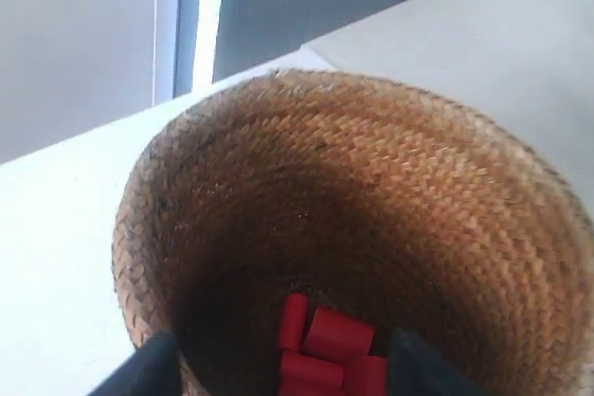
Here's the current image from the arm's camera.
(1) Is the tall golden-brown woven straw basket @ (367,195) beyond where the jaws end up after a 50 centimetres advance along their pointing direction? Reply YES or NO.
Solution: NO
(2) does the gripper need to shift left to line up with the tall golden-brown woven straw basket
Reply YES or NO.
Solution: NO
